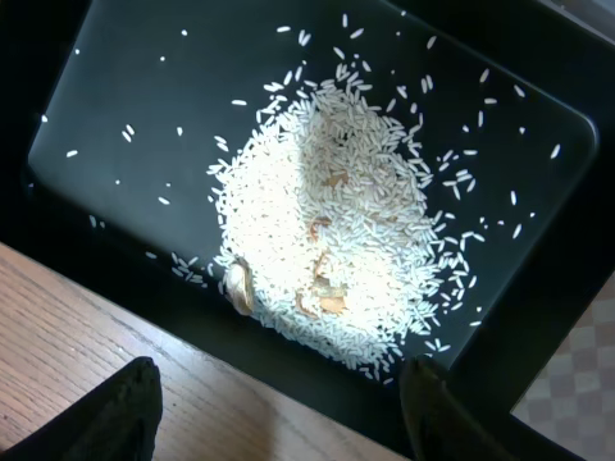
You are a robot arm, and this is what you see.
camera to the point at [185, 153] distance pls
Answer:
Looks like 20.5cm.
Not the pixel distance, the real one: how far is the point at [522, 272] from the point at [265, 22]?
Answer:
~17.6cm
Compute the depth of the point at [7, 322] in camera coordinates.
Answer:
22.1cm, roughly.
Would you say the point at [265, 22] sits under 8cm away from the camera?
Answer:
Nope
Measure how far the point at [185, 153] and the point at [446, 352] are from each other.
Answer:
Approximately 17.1cm.
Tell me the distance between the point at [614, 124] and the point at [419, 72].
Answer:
Best guess: 9.1cm.
